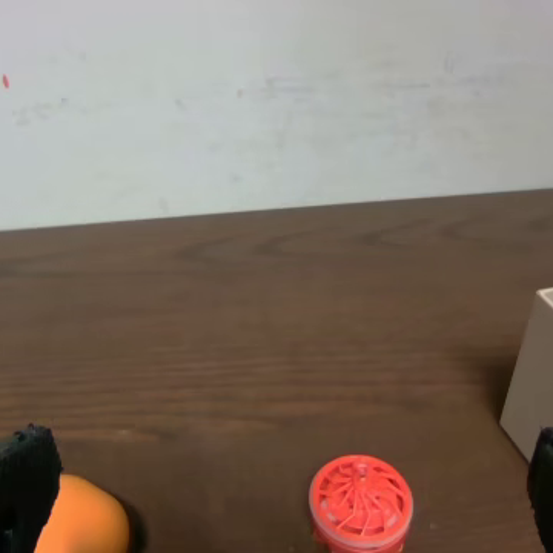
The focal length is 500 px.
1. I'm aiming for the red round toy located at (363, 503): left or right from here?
right
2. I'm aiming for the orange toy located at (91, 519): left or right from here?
left
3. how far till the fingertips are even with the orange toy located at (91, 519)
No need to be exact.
around 8 cm
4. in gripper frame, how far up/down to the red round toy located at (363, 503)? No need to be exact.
down 14 cm
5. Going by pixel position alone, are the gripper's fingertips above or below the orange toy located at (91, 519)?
above
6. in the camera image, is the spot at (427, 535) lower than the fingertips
yes
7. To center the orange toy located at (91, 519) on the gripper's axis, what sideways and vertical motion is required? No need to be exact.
left 8 cm, then down 12 cm
